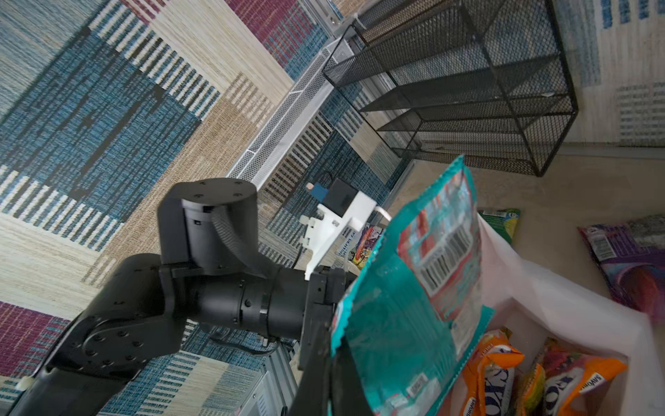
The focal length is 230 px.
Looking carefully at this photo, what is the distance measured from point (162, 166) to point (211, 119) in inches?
5.42

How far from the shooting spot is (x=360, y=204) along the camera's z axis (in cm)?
21.9

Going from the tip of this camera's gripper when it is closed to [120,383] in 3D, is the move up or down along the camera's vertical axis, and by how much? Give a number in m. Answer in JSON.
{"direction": "down", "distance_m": 0.070}

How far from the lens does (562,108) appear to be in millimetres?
386

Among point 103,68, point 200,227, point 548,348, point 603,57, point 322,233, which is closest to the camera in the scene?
point 200,227

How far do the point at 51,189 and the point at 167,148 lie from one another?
0.648 feet

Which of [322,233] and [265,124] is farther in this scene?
[265,124]

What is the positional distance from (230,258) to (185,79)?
0.466 m

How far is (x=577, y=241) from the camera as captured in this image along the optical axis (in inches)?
14.17

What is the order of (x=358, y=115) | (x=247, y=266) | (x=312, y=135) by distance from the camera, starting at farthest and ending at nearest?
(x=358, y=115)
(x=312, y=135)
(x=247, y=266)

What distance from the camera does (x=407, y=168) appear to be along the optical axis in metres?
0.761

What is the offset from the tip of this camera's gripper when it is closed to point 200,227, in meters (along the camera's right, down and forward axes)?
(-0.090, -0.036, 0.071)

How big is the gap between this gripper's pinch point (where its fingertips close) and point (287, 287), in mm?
112

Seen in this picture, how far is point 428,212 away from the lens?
0.312 feet

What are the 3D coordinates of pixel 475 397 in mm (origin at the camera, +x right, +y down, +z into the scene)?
(141, 173, 224)

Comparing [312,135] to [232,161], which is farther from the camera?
[312,135]

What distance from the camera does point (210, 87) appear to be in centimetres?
50.3

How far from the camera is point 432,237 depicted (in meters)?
0.098

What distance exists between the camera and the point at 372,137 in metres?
0.722

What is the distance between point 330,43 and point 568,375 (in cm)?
67.8

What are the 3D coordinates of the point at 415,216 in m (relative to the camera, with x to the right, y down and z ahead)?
(0.034, 0.004, 0.092)

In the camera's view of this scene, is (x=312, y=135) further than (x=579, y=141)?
Yes

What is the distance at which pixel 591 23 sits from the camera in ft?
1.023

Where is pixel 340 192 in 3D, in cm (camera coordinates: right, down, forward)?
(1.1, -1.1, 22.1)

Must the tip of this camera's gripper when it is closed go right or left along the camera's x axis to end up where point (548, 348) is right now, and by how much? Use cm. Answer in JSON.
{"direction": "right", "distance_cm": 25.8}

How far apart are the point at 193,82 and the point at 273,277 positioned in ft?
1.548

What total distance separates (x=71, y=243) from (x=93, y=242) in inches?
1.23
